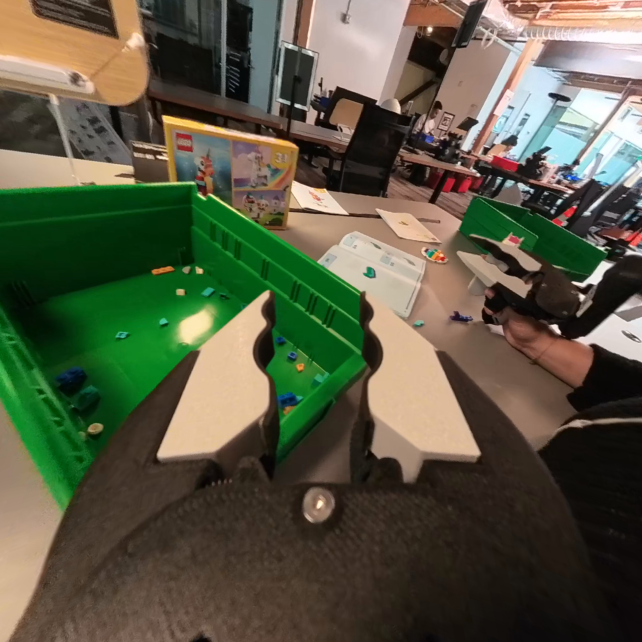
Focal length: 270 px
Measure how far the green bin seen at (312, 281) and the surface at (225, 472) are from each other.
The direct distance between the green bin seen at (312, 281) and the surface at (225, 472) works out to 211 millimeters.

How far does the camera sit from the yellow set box seen at (231, 170)?
The yellow set box seen at (231, 170) lies at roughly 415 millimeters from the camera.

What's the z-distance of the small multicoloured build seen at (434, 255) from the camera?
The small multicoloured build seen at (434, 255) is at a depth of 607 millimeters.

In terms of depth, which comes first from the camera: the green bin seen at (312, 281) or the surface at (225, 367)?
Of the green bin seen at (312, 281) and the surface at (225, 367), the one in front from the camera's view is the surface at (225, 367).

From the camera, how far is the surface at (305, 237)?
Relative to the camera, the surface at (305, 237) sits at a depth of 527 millimeters.

So how far away from us is the surface at (409, 131) in this picture?
As far as I can tell, the surface at (409, 131) is 2089 millimeters from the camera.

Find the depth of the surface at (225, 472).
Seen from the camera, the surface at (225, 472) lies at a depth of 64 millimeters.

